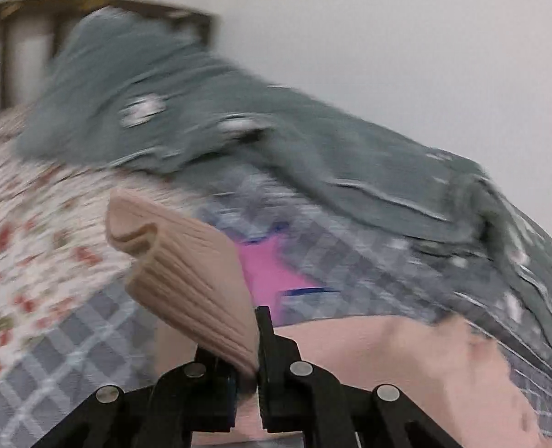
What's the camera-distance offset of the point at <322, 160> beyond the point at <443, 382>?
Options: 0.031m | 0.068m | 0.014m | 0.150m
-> 0.150m
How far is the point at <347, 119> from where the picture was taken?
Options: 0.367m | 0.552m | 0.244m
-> 0.552m
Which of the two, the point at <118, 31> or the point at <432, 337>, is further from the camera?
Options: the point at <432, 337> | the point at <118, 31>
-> the point at <118, 31>
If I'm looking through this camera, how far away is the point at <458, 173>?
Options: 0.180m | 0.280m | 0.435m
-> 0.435m
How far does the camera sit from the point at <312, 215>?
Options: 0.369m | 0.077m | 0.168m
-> 0.369m
